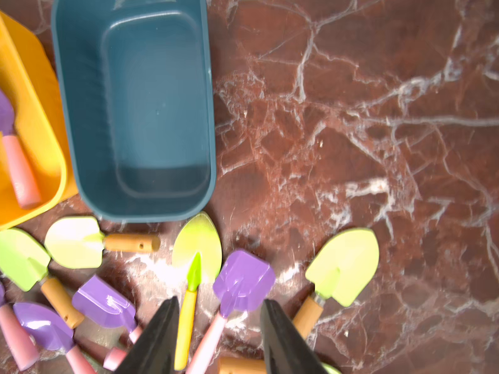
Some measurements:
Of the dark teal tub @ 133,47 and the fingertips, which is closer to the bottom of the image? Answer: the fingertips
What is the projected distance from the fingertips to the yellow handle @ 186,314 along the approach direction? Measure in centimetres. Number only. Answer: 13.1
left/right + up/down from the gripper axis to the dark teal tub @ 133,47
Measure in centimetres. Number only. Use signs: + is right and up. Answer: (-11.4, 11.9)
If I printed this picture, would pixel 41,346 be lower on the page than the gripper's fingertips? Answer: yes
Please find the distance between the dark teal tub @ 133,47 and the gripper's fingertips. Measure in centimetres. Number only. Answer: 30.5
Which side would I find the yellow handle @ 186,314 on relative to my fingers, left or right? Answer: left
